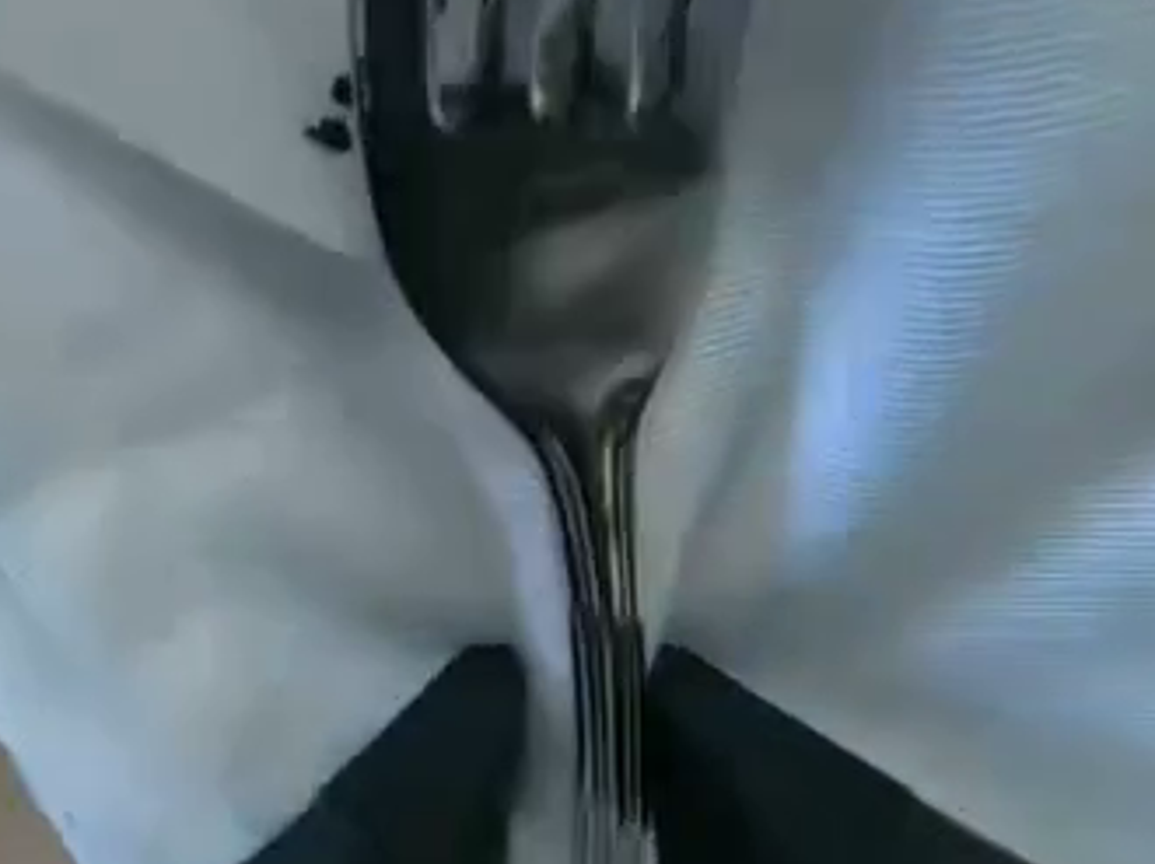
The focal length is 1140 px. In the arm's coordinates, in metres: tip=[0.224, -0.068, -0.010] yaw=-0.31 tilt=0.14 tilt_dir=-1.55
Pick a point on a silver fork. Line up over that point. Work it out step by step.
Silver fork: at (544, 176)
Spot straight below the gripper: (568, 697)
Offset right in the picture ≈ -0.004 m
Offset up in the picture ≈ 0.050 m
Picture right, in the arm's axes = (cos(yaw), sin(yaw)) = (cos(-0.31), sin(-0.31)) = (0.952, -0.305)
Picture up, in the arm's axes = (-sin(yaw), cos(yaw)) = (0.305, 0.952)
Move = offset right * picture right + offset up * picture up = -0.004 * (0.952, -0.305) + 0.050 * (0.305, 0.952) = (0.011, 0.049) m
Goal = tip + move = (0.224, -0.068) + (0.011, 0.049) = (0.235, -0.019) m
Distance to move = sqrt(0.011^2 + 0.049^2) = 0.050 m
Lined up before the move (within 0.02 m)? 0.050 >= 0.02, so no
